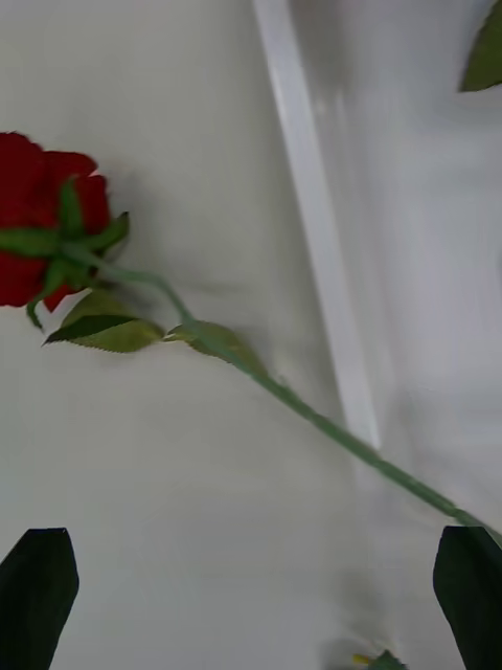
Q: Estimate the distance that separates the stem seen at (315, 414) and the bloom seen at (41, 229).
(A) 13.3in (B) 6.6in
A: (B) 6.6in
Q: Let me know the depth of the bloom seen at (41, 229).
(A) 7.8in (B) 5.1in
A: (A) 7.8in
Q: Let me know the depth of the stem seen at (315, 414).
(A) 31.1in (B) 4.6in (C) 8.6in (D) 16.4in
A: (C) 8.6in
Q: Please estimate how far the spot at (352, 276) lies from the spot at (85, 640).
(A) 8.7in (B) 15.5in (C) 4.9in
A: (B) 15.5in
Q: How far is the spot at (269, 223) from me, looking through this camera?
(A) 8.1in (B) 13.5in
A: (A) 8.1in
